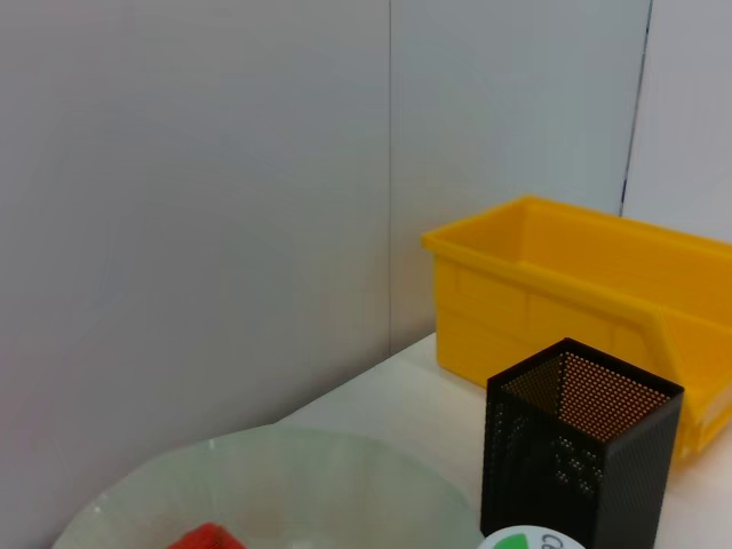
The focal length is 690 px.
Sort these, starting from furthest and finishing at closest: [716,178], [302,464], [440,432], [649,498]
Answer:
[716,178], [440,432], [302,464], [649,498]

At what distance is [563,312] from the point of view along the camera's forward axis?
461mm

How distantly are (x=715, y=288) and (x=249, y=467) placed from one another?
13.89 inches

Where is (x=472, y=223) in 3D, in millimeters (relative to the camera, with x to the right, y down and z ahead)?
(93, -43, 561)

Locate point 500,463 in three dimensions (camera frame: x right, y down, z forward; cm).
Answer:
(7.7, 10.1, 37.7)

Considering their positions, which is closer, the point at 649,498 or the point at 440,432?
the point at 649,498

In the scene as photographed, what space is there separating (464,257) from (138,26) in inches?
10.33

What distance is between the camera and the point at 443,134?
0.589 metres

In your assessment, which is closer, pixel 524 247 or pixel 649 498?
pixel 649 498

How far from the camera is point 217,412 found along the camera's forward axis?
50.3 centimetres

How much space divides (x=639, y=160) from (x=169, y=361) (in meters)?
0.607

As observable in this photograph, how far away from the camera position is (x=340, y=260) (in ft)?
1.793

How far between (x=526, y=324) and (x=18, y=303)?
0.321 m

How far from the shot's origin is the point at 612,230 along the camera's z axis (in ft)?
1.823

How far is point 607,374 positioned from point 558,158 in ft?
1.270

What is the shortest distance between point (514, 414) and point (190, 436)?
9.55 inches

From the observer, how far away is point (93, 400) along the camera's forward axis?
0.431 metres

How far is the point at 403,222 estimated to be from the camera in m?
0.586

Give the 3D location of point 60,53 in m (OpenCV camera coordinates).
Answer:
(-0.152, -0.115, 0.360)

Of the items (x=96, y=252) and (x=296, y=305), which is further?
(x=296, y=305)

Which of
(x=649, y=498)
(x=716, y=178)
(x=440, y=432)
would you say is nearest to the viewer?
(x=649, y=498)

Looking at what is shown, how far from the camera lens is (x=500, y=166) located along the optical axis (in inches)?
25.93

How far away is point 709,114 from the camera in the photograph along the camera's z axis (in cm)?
75.3
